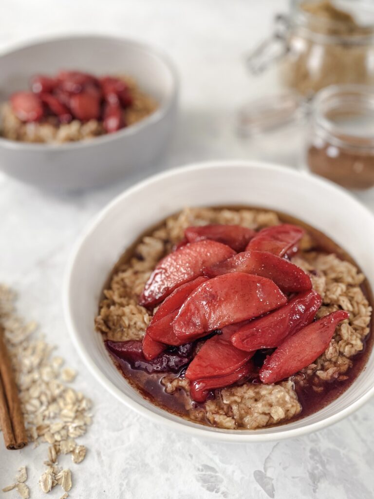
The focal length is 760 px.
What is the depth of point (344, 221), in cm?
44.4
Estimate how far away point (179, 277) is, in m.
0.41
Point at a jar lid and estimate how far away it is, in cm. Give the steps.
Location: (271, 112)
Edge pixels: (237, 124), (309, 100)
Apparent span = √((309 - 237)² + (124 - 100)²) = 76 px
Actual span ≈ 5.7 cm
Depth = focal length · actual span / apparent span = 760 · 5.7 / 76 = 57.0 cm
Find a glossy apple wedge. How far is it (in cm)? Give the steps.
Location: (226, 303)
Edge pixels: (173, 322), (276, 286)
Apparent span = √((276 - 173)² + (322 - 286)²) = 109 px
Actual span ≈ 5.6 cm
Depth = focal length · actual span / apparent span = 760 · 5.6 / 109 = 39.0 cm
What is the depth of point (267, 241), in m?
0.41
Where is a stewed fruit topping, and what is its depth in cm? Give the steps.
Location: (230, 311)
Edge pixels: (105, 343), (343, 311)
Apparent span = √((343 - 105)² + (343 - 311)²) = 240 px
Actual span ≈ 12.3 cm
Depth = focal length · actual span / apparent span = 760 · 12.3 / 240 = 39.0 cm
